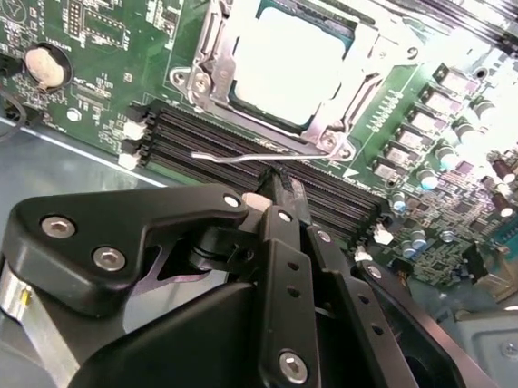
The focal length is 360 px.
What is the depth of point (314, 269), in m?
0.11
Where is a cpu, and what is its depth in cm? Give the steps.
Pixel: (285, 62)
Edges: (238, 45), (335, 89)
Apparent span = sqrt((335 - 238)^2 + (89 - 45)^2) = 107 px
True span: about 4.8 cm
Distance = focal length * true span / apparent span = 360 * 4.8 / 107 = 16.1 cm
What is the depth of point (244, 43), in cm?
16.0
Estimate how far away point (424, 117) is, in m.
0.17
